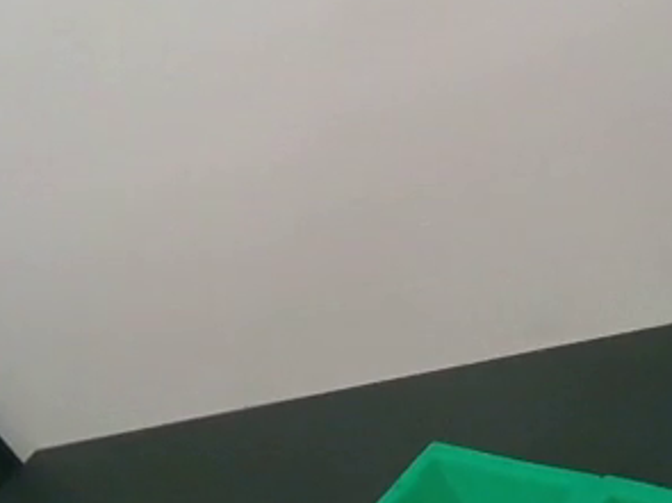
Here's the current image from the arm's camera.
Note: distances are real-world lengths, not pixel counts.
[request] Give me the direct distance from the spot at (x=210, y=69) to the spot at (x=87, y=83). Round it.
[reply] Straight line: 4in.
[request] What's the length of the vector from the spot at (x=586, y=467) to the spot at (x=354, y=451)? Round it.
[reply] They're about 8in apart.
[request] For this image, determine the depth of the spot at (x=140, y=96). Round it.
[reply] It's roughly 28in from the lens.
